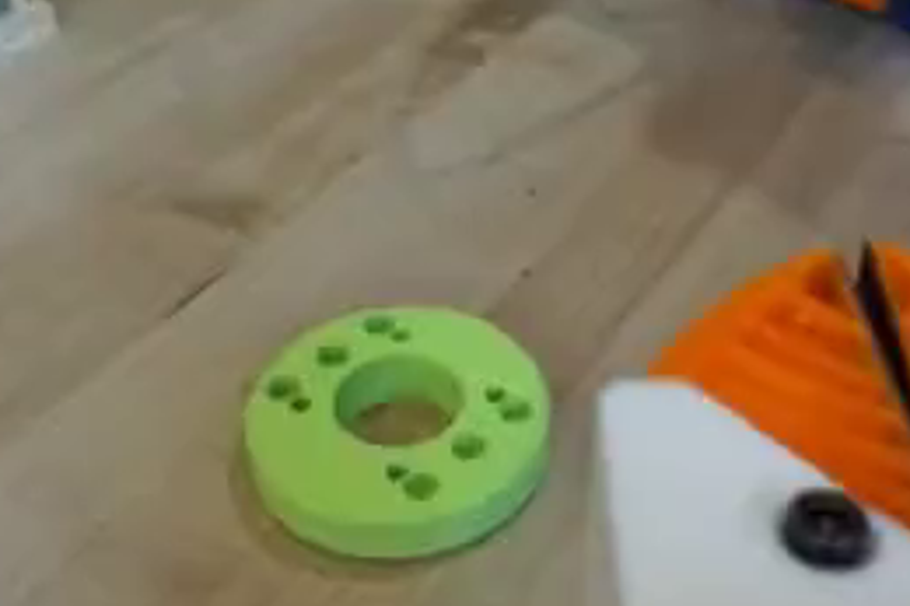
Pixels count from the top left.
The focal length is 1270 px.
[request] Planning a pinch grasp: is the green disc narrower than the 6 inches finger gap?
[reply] yes
